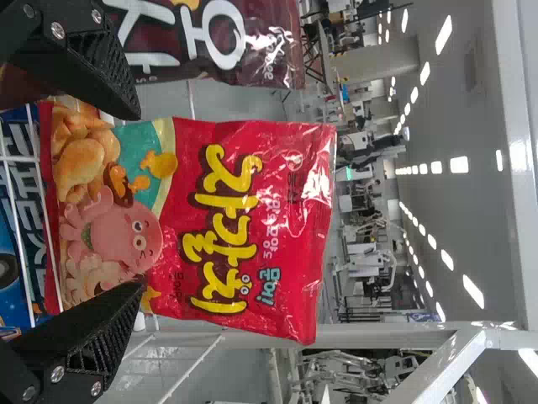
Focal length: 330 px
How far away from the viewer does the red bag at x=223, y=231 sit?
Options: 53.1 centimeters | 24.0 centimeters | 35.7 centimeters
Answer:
24.0 centimeters
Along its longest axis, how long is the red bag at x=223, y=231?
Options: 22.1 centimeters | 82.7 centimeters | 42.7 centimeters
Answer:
22.1 centimeters
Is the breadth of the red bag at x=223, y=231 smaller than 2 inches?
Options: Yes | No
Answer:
No
